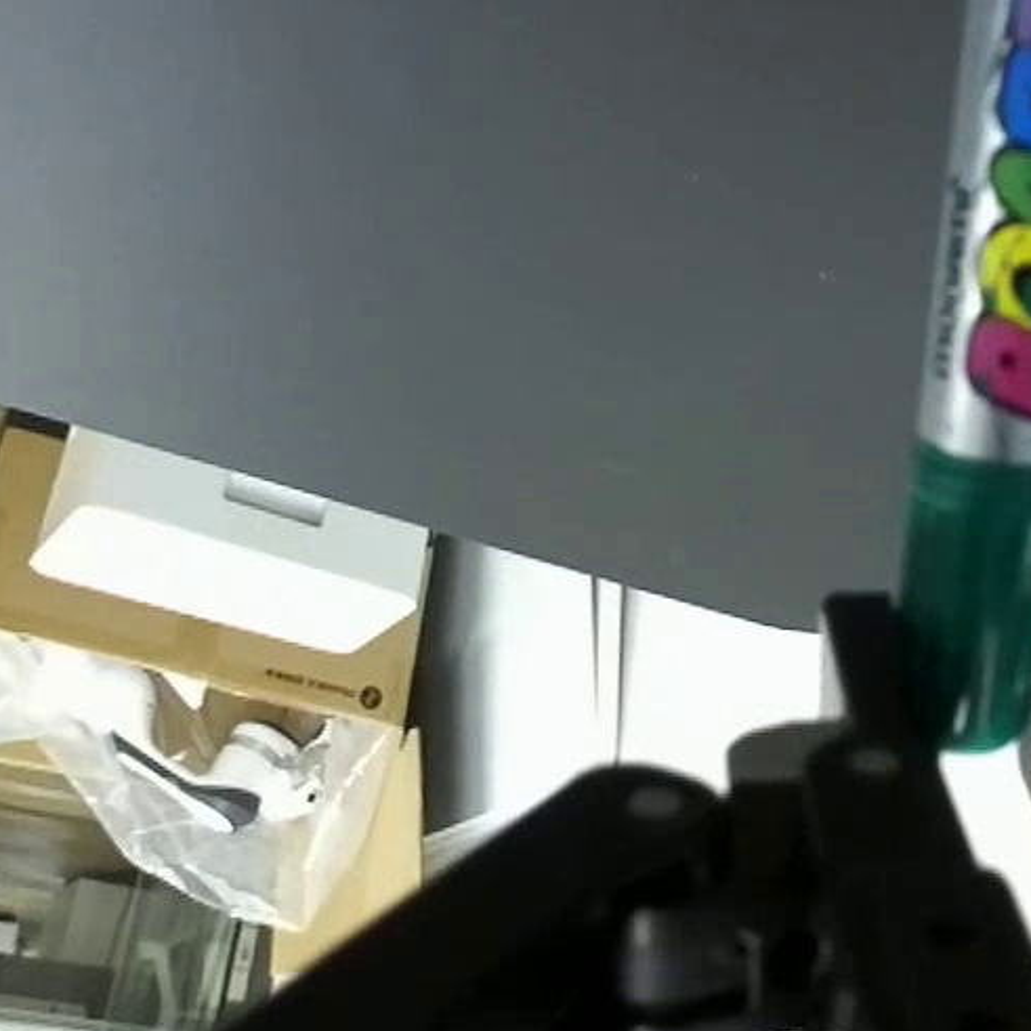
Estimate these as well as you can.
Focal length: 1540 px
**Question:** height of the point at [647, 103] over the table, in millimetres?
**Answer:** 0

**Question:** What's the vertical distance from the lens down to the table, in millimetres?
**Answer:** 269

